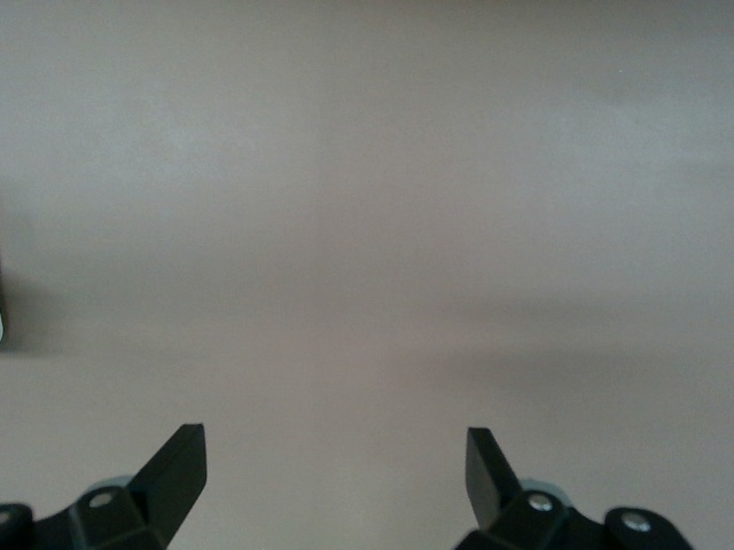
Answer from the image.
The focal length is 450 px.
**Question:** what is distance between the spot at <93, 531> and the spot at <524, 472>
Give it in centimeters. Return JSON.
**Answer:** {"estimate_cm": 62.1}

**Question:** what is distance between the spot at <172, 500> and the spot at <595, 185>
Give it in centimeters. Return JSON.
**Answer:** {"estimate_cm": 56.8}

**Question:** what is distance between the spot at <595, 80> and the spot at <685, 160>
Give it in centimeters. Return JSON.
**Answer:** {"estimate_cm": 15.2}

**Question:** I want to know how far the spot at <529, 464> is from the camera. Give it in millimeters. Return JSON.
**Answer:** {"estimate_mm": 610}

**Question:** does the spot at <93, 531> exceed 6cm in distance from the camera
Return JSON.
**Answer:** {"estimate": true}

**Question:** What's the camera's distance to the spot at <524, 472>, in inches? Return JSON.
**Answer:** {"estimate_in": 24.1}

